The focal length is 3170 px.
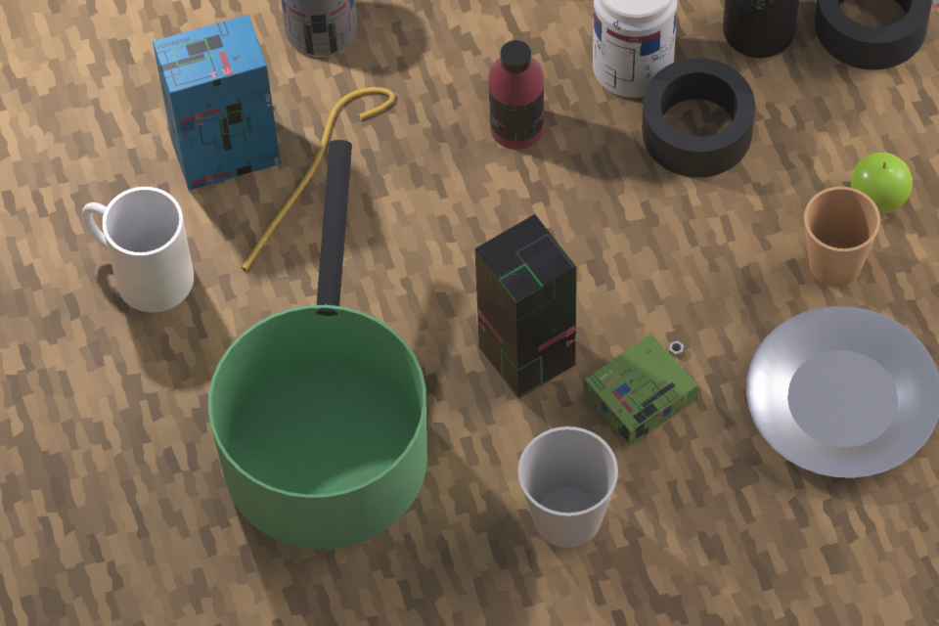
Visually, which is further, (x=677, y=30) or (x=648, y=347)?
(x=677, y=30)

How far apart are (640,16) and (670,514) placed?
488mm

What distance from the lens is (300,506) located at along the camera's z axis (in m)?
2.871

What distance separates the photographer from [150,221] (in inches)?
121.10

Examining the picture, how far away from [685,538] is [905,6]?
0.640 meters

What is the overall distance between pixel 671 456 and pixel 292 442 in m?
0.358

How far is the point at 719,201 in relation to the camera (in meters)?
3.130

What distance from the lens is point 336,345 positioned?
3.007m

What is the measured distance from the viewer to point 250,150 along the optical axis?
3125 millimetres

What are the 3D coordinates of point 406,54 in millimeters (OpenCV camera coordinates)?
(-64, -263, 3226)

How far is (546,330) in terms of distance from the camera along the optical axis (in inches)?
115.97

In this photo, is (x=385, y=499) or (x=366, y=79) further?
(x=366, y=79)

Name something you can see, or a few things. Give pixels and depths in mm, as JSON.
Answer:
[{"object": "pot", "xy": [321, 409], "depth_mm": 3022}, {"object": "box", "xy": [526, 305], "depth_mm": 2882}]

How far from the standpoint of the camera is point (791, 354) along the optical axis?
3033 millimetres

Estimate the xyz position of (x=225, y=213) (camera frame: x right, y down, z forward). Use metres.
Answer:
(-0.241, -0.098, 3.137)

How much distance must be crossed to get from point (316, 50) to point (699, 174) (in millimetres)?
411

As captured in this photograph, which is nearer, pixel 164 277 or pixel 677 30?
pixel 164 277

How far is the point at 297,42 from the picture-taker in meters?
3.213
